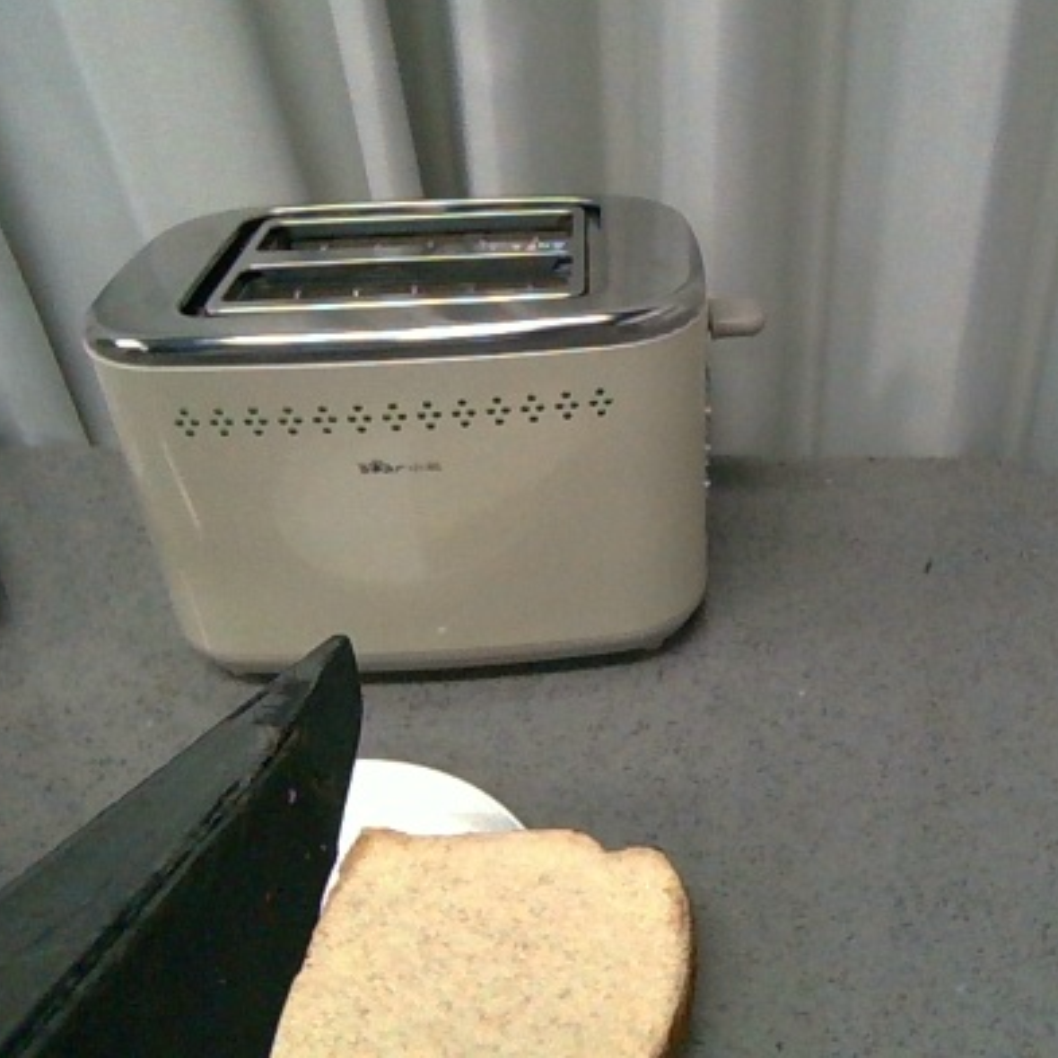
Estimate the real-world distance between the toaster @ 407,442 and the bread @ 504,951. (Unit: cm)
~19.0 cm.

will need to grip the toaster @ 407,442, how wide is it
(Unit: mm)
~241 mm.

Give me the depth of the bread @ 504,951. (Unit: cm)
~35.3 cm.

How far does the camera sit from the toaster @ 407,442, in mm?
~426 mm.

